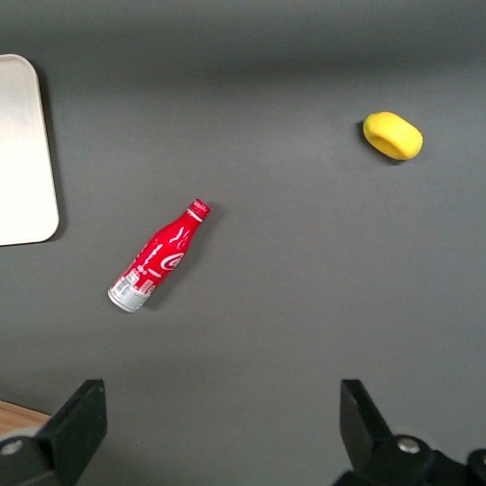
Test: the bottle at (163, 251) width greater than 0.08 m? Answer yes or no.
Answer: No
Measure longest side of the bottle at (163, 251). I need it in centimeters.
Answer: 18.3 cm
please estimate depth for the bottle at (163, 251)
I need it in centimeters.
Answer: 54.3 cm
